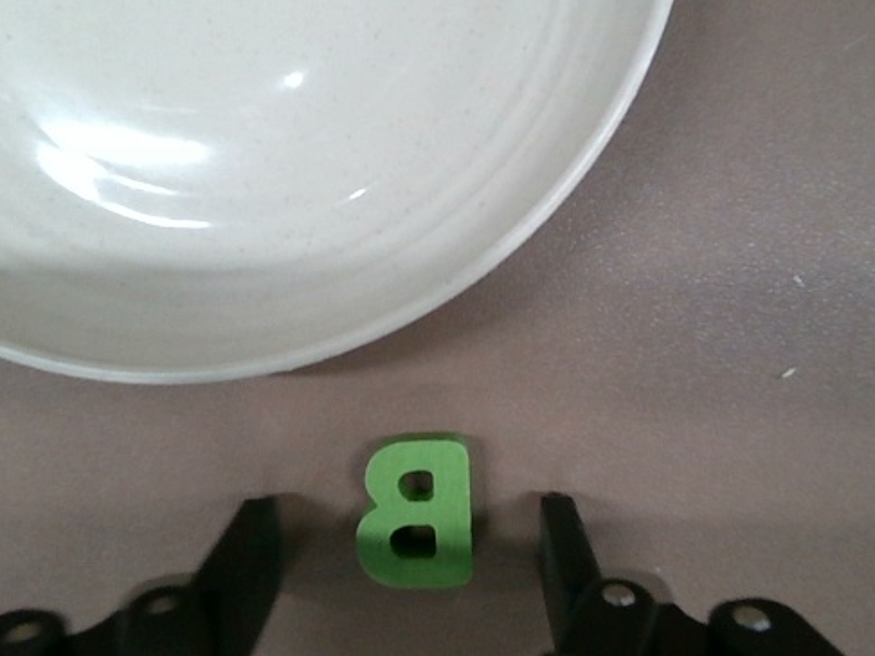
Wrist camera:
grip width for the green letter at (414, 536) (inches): 1
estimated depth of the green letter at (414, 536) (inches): 6
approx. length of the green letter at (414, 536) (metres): 0.03
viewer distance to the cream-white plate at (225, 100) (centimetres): 16
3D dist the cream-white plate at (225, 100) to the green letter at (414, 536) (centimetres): 11
